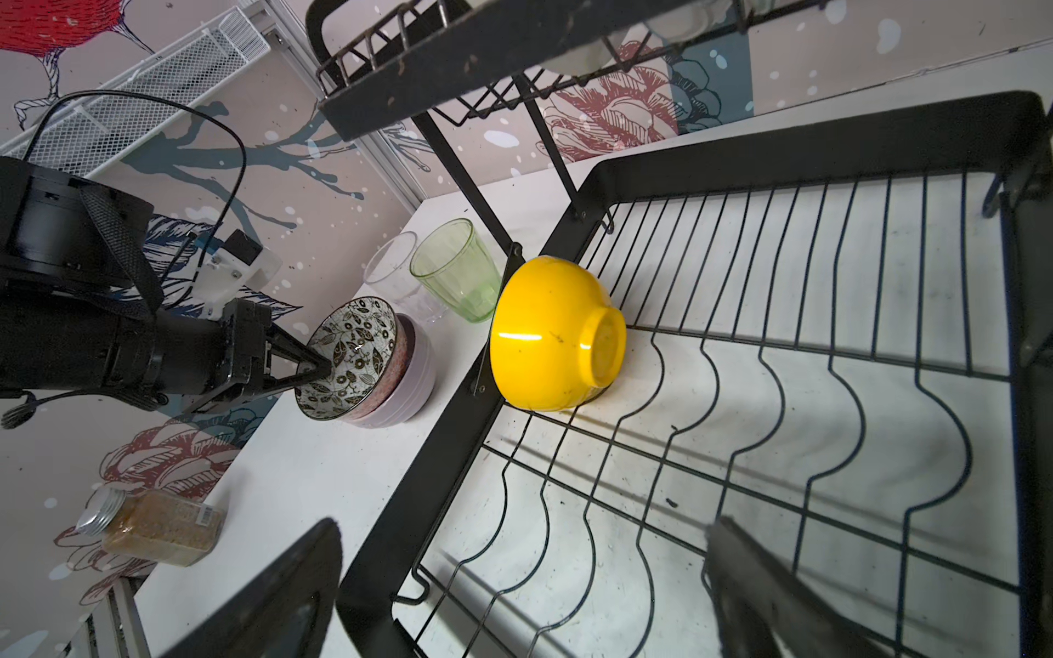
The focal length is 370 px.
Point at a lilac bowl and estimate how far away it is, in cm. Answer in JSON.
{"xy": [415, 381], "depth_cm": 36.0}
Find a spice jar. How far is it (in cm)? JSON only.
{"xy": [153, 527], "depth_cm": 40.0}
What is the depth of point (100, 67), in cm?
47.0
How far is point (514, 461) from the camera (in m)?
0.294
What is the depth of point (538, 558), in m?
0.249
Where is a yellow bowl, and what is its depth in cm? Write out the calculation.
Location: (547, 341)
Opposite edges: (491, 325), (625, 349)
Apparent size = sqrt((625 - 491)^2 + (349 - 325)^2) = 136 px
True size ≈ 9.3 cm
Depth = focal length * true size / apparent size = 370 * 9.3 / 136 = 25.3 cm
